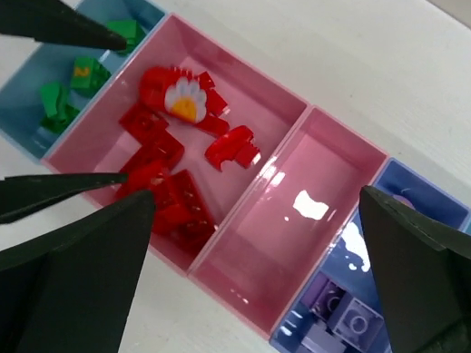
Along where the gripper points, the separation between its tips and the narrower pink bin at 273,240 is 6.9 centimetres.
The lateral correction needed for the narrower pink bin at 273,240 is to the right.
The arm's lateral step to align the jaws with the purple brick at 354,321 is 7.2 centimetres to the right.
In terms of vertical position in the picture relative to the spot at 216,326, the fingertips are further up.
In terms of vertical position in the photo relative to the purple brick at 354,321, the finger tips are further up.
